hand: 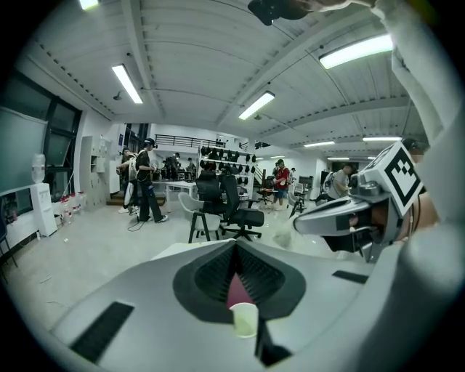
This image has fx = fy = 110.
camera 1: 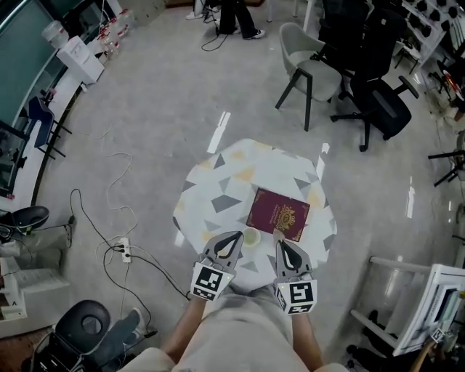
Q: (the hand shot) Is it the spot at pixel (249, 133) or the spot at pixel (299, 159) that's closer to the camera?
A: Should be the spot at pixel (249, 133).
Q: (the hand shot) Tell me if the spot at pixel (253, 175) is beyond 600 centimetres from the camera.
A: no
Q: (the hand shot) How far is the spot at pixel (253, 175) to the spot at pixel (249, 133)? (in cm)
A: Somewhere around 170 centimetres.
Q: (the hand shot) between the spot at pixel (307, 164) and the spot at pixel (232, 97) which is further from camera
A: The more distant is the spot at pixel (307, 164).
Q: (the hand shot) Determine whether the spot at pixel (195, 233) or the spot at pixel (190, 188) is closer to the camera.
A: The spot at pixel (195, 233) is nearer the lens.
